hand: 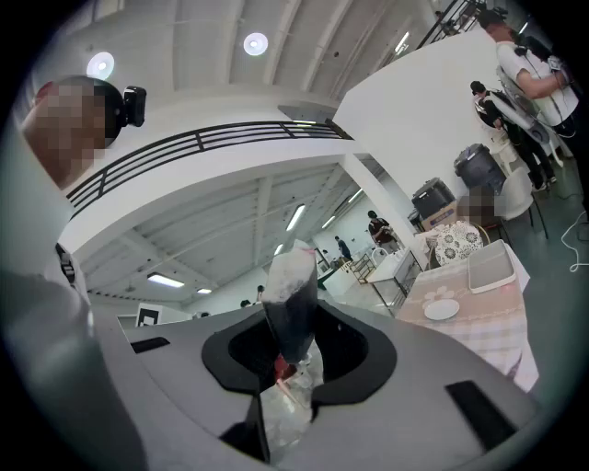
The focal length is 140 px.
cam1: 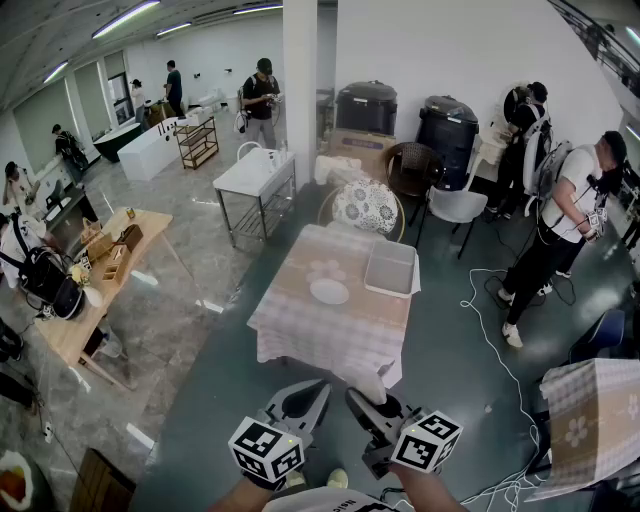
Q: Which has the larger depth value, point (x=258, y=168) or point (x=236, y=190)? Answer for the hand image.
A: point (x=236, y=190)
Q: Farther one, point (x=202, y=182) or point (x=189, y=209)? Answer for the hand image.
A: point (x=189, y=209)
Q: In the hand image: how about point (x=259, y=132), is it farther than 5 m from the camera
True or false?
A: false
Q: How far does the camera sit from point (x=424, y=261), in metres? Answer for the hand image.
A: 1.75 m
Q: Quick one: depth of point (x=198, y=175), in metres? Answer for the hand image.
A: 1.12 m
